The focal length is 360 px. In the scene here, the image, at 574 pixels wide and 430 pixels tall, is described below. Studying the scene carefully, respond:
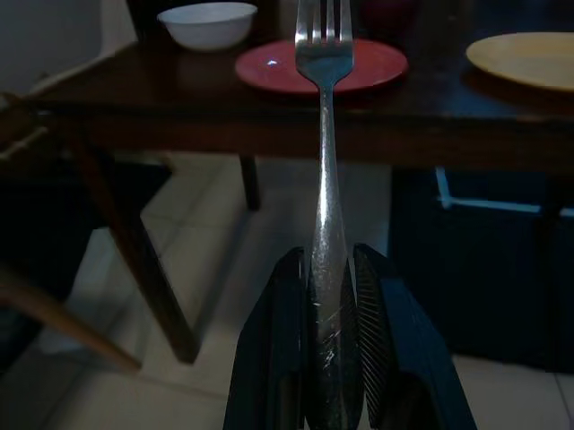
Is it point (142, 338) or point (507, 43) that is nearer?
point (507, 43)

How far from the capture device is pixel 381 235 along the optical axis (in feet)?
3.539

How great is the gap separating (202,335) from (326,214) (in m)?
0.868

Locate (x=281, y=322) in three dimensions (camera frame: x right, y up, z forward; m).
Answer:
(-0.001, -0.022, 0.072)

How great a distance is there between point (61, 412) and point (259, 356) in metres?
0.965

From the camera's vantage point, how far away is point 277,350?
0.218ft

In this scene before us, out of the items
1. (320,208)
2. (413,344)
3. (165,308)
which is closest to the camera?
(413,344)

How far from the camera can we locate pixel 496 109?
0.321m

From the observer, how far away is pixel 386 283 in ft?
0.263

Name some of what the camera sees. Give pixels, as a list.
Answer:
- silver metal fork (324, 179)

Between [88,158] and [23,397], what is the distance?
0.685 m

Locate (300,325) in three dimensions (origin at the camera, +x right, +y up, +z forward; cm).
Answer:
(0.3, -2.3, 7.2)

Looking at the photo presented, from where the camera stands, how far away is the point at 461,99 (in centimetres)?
34.3

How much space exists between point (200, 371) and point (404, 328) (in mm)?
850

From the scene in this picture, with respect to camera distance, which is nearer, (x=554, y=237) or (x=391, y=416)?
(x=391, y=416)

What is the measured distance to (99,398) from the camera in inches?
31.41

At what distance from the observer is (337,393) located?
0.251ft

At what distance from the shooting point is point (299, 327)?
0.233ft
